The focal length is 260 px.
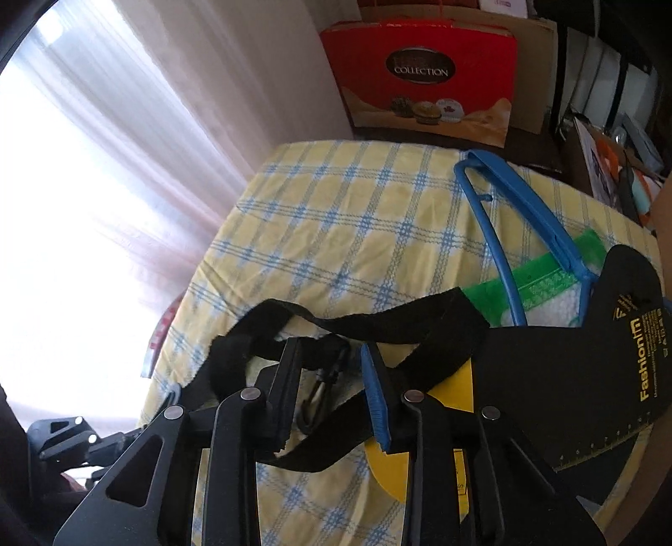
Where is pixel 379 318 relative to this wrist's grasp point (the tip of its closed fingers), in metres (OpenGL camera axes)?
(0.025, 0.016, -0.005)

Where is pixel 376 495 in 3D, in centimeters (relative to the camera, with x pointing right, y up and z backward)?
(2.6, -11.7, -10.3)

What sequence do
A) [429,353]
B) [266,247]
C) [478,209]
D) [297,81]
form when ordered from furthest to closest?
[297,81] > [266,247] > [478,209] > [429,353]

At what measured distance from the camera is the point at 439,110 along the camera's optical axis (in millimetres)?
363

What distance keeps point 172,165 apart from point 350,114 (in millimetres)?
377

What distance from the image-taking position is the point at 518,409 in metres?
0.082

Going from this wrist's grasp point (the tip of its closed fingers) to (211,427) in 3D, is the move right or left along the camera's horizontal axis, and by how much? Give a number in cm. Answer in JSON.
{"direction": "left", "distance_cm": 3.7}

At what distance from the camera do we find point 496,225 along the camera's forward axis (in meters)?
0.143

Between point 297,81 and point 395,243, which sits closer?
point 395,243

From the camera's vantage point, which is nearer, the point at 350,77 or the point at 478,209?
the point at 478,209

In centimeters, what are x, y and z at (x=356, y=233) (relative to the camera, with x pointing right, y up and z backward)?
(1.8, 3.1, -17.5)

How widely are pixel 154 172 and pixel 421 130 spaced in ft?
1.519

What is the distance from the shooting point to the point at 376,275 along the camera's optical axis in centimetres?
15.8

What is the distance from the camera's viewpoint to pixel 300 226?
194 millimetres

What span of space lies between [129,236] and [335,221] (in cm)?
30.3

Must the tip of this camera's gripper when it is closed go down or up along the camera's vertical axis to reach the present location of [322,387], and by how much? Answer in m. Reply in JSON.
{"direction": "down", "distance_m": 0.025}

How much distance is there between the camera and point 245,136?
0.228 m

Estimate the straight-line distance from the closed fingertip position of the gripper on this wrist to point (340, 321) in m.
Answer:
0.021

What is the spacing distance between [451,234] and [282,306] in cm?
11.9

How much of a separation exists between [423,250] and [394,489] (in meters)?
0.136

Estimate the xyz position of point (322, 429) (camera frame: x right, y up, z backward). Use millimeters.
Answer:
(-3, -73, -110)

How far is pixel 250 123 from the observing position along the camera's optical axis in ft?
0.741

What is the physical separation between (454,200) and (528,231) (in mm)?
58

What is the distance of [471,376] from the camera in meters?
0.101

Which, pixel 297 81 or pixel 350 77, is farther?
pixel 350 77

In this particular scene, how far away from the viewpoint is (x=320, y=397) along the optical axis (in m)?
0.138

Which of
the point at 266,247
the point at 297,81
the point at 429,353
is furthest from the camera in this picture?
the point at 297,81
